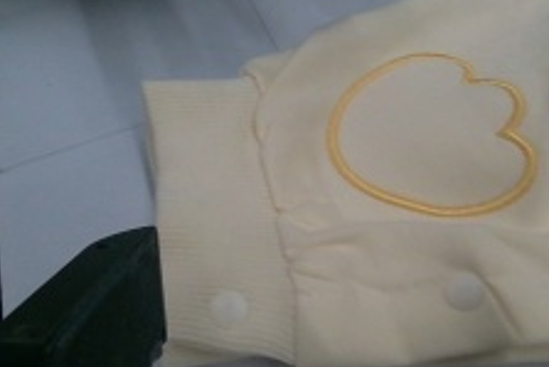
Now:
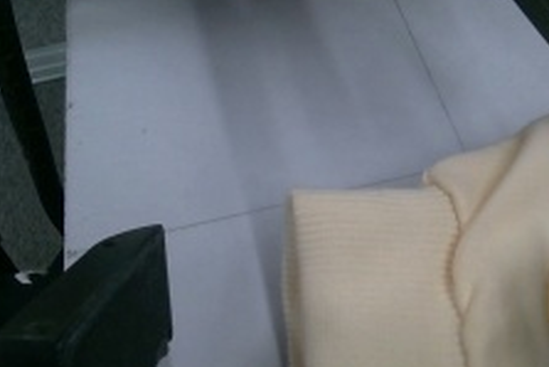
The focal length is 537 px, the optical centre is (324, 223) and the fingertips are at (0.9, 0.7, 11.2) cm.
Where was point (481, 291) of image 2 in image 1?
[272, 128]
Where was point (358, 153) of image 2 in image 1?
[200, 74]
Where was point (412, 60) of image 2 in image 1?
[248, 15]
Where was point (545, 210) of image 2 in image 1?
[323, 85]
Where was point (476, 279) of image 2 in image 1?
[269, 122]
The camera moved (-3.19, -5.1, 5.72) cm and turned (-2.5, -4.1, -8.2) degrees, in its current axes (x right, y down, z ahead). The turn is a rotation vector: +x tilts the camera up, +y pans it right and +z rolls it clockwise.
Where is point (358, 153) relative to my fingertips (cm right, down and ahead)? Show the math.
Same point in image 1: (200, 74)
Lens distortion: small
With the camera's turn undone = (200, 74) rotated by (2.5, 4.1, 8.2) degrees = (262, 37)
Shift in y = 37 - 153 = -116 px
Pixels from centre = 37 - 223 = -186 px
Depth = (focal length * move down - pixels from centre * move ahead) / shift = (537 * (-5.1) - (-186) * 5.72) / (-116) = (-2738.7 - (-1063.92)) / (-116) = -1674.78 / (-116) = 14.4 cm
Right of the camera = (x - centre x) * depth / focal length = (358 - 324) * 14.4 / 537 = 0.9 cm
Down from the camera = (y - centre y) * depth / focal length = (153 - 223) * 14.4 / 537 = -1.9 cm
From the fingertips = (right, down, depth) - fingertips = (0.9, -1.9, 14.4) - (0.9, 0.7, 11.2) = (0.0, -2.6, 3.2) cm
Between the fingers? no
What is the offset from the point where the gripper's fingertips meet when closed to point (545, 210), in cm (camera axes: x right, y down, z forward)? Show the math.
Same point in image 1: (323, 85)
Lens distortion: small
With the camera's turn undone = (323, 85) rotated by (2.5, 4.1, 8.2) degrees = (383, 63)
Shift in x = 383 - 545 = -162 px
Pixels from centre = 383 - 324 = 59 px
Depth = (focal length * move right - pixels from centre * move ahead) / shift = (537 * (-3.19) - 59 * 5.72) / (-162) = (-1713.03 - 337.48) / (-162) = -2050.51 / (-162) = 12.7 cm
Right of the camera = (x - centre x) * depth / focal length = (545 - 324) * 12.7 / 537 = 5.2 cm
Down from the camera = (y - centre y) * depth / focal length = (210 - 223) * 12.7 / 537 = -0.3 cm
From the fingertips = (right, down, depth) - fingertips = (5.2, -0.3, 12.7) - (0.9, 0.7, 11.2) = (4.3, -1.0, 1.5) cm
Between the fingers? no
